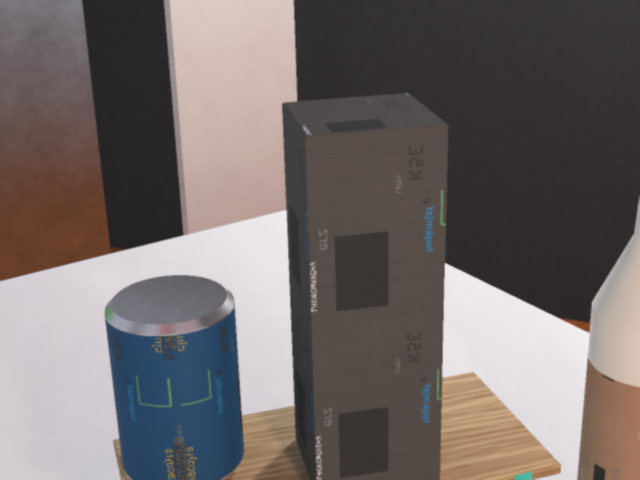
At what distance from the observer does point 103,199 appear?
2.264 meters

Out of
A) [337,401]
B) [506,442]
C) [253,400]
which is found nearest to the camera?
[337,401]

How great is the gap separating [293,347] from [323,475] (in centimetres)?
8.0

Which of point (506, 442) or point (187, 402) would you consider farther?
point (506, 442)

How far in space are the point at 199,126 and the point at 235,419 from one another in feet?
7.194

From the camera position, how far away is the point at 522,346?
988 mm

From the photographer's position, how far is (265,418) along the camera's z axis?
0.649 m

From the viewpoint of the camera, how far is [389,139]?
0.493 metres

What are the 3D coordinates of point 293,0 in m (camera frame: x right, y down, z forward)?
(-0.074, -0.668, 2.761)

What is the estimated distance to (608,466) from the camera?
652 mm

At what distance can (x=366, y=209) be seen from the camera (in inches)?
19.84

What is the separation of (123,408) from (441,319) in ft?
0.615

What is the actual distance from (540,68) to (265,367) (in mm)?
1905

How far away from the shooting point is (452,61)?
2749 mm

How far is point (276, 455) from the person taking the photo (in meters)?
0.610

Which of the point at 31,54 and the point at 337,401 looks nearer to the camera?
the point at 337,401

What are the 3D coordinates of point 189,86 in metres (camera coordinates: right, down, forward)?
(-0.351, -0.413, 2.662)
